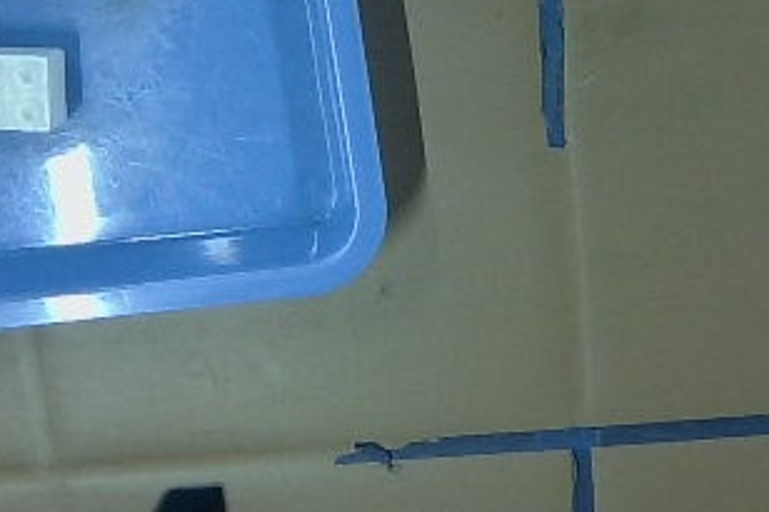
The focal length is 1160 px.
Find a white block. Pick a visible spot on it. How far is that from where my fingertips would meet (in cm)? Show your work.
Where the fingertips would meet: pixel (574, 505), depth ~ 16.0 cm
White block: pixel (21, 93), depth ~ 47.7 cm
Ahead = object depth - fingertip depth = 47.7 - 16.0 = 31.7 cm
Right of the fingertips ~ -20.4 cm
Down from the fingertips ~ -5.5 cm
Distance = sqrt(ahead**2 + right**2 + down**2) = sqrt(31.7**2 + (-20.4)**2 + (-5.5)**2) = 38.1 cm
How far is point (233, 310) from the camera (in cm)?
51.6
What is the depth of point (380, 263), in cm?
51.0
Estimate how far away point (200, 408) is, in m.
0.53
